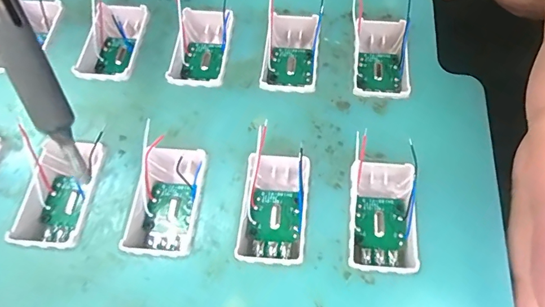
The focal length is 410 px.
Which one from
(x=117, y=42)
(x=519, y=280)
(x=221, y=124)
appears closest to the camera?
(x=519, y=280)

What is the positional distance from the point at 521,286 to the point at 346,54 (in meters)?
0.088

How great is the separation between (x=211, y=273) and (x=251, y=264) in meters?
0.011

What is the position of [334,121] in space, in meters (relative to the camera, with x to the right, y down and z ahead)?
(0.020, -0.011, 0.132)

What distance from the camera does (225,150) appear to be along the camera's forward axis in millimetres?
132

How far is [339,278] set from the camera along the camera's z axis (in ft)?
0.379

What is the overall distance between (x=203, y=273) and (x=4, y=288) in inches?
2.10

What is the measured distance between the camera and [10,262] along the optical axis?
125mm

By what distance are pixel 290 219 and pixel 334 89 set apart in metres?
0.045

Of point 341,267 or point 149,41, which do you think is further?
point 149,41

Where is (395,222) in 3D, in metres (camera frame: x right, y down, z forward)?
(0.038, 0.021, 0.127)

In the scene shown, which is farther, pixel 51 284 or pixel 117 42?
pixel 117 42

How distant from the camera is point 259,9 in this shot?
0.151 metres

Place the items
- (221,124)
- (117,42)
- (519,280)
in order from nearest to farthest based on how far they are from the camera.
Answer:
(519,280) < (221,124) < (117,42)

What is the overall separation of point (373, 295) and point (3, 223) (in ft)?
0.351

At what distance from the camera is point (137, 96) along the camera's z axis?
14.2cm

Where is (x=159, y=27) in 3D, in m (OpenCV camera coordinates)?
(-0.041, -0.047, 0.152)

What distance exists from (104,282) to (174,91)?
61 mm

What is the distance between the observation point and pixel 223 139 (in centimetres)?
13.4

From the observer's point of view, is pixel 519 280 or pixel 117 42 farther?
pixel 117 42

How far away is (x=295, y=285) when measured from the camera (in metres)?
0.116

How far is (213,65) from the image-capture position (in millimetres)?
152

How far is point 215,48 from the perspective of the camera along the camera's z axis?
155mm
